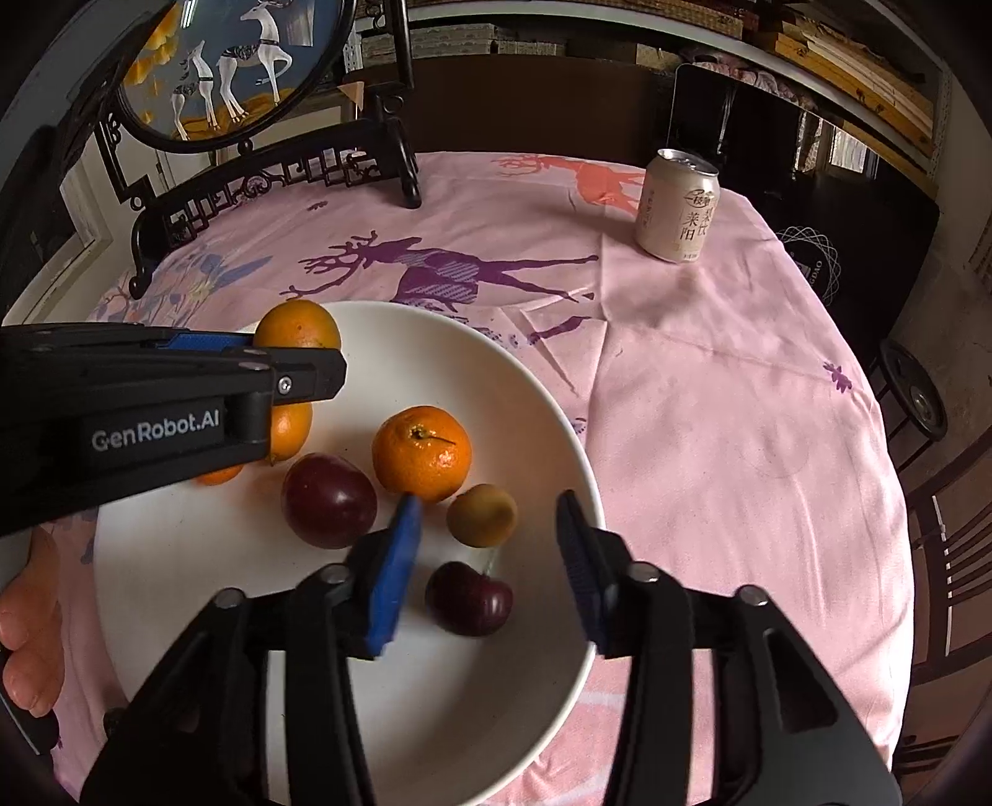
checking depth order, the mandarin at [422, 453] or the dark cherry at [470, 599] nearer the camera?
The dark cherry
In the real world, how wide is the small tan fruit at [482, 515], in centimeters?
Approx. 2.7 cm
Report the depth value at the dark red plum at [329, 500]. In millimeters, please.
Approx. 130 mm
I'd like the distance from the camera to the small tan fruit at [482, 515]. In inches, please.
Approx. 5.5 in
